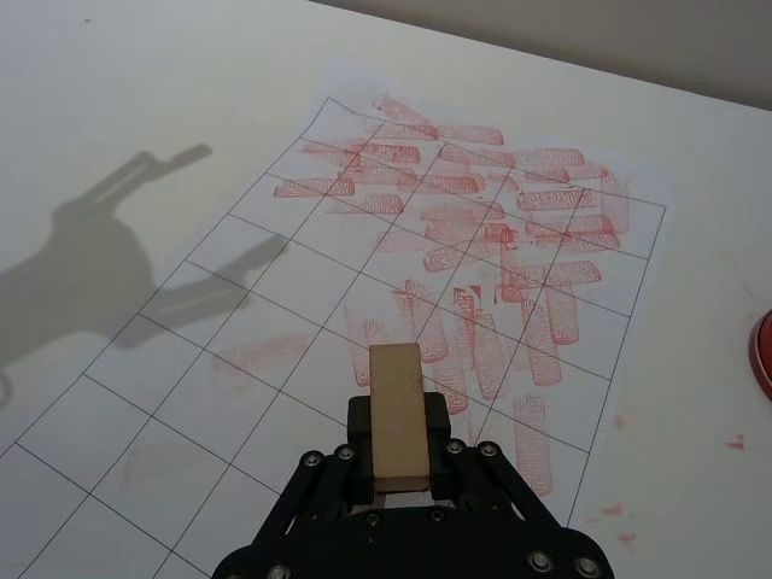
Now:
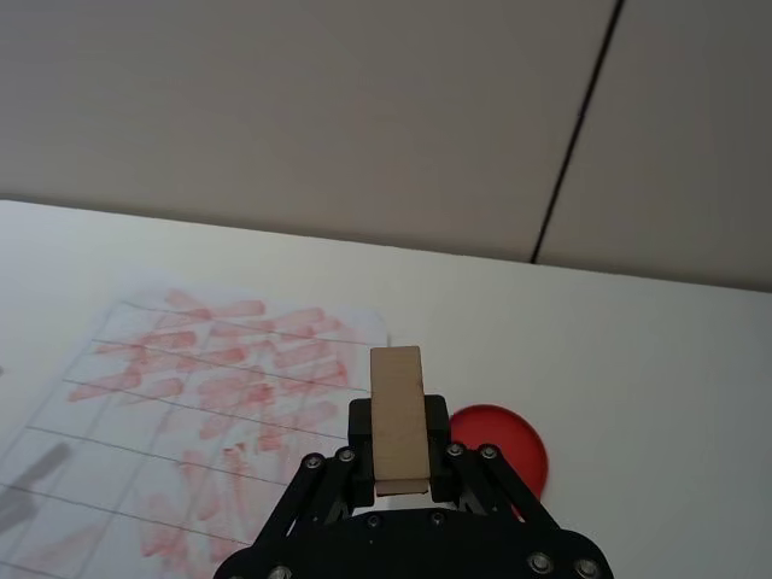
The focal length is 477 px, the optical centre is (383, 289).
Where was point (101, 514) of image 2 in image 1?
[308, 326]
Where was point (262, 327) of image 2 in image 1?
[501, 159]
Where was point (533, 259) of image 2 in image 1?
out of view
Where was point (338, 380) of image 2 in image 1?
[604, 239]
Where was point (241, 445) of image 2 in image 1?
[476, 289]
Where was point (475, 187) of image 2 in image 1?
out of view
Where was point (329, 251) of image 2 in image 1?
[590, 87]
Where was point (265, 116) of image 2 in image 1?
out of view
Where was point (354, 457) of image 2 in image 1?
on the gripper
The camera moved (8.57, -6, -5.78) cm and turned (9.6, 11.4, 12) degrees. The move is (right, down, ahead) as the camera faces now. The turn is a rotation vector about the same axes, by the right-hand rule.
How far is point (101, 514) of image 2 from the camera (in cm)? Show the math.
Same point in image 1: (308, 326)
Lens distortion: small
Without the rotation = (308, 326) rotated by (-9.6, -11.4, -12) degrees = (222, 439)
Parallax in x = 222 - 101 = 121 px
Pixels from centre = 222 - 383 = -161 px
Depth = (focal length * move right - pixels from centre * move ahead) / parallax = (477 * 8.57 - (-161) * (-5.78)) / 121 = (4087.89 - 930.58) / 121 = 3157.31 / 121 = 26.1 cm
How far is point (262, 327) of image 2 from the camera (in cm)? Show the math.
Same point in image 1: (501, 159)
Lens distortion: small
Without the rotation = (501, 159) rotated by (-9.6, -11.4, -12) degrees = (382, 233)
Parallax in x = 382 - 262 = 120 px
Pixels from centre = 382 - 383 = -1 px
Depth = (focal length * move right - pixels from centre * move ahead) / parallax = (477 * 8.57 - (-1) * (-5.78)) / 120 = (4087.89 - 5.78) / 120 = 4082.11 / 120 = 34.0 cm
